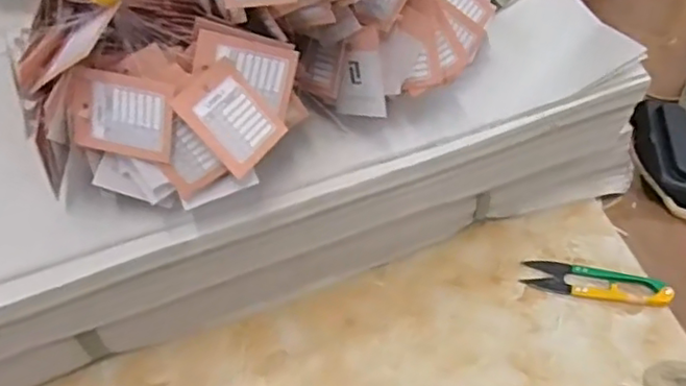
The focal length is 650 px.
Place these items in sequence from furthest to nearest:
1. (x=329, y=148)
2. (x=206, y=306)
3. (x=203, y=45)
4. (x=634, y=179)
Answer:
(x=634, y=179), (x=206, y=306), (x=329, y=148), (x=203, y=45)

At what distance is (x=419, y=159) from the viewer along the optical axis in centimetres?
39.2

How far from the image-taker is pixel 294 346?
0.44m

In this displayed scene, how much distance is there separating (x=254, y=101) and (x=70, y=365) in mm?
218

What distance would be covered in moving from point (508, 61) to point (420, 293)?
0.17m

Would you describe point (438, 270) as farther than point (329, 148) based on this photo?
Yes

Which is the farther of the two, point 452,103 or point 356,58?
point 452,103

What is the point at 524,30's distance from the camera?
1.424 feet

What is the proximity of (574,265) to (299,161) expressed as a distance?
21.8 centimetres

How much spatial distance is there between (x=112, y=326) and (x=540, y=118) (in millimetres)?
290

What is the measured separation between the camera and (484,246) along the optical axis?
0.47 metres

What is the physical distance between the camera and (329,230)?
418mm

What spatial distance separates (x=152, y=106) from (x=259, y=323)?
0.18 m

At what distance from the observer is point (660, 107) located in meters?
0.53

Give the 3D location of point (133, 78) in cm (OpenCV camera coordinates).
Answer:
(-9.9, -5.5, 32.2)

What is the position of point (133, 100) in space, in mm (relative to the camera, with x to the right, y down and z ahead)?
(-99, -44, 322)

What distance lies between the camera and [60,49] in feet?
1.12

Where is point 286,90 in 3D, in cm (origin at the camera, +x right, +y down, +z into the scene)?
(-2.9, -5.4, 34.6)

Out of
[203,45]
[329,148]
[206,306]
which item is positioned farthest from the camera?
[206,306]

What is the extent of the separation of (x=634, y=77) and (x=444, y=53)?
144 mm

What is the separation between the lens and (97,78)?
1.065 feet

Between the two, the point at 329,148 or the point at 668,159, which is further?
the point at 668,159

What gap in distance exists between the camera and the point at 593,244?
1.539 feet
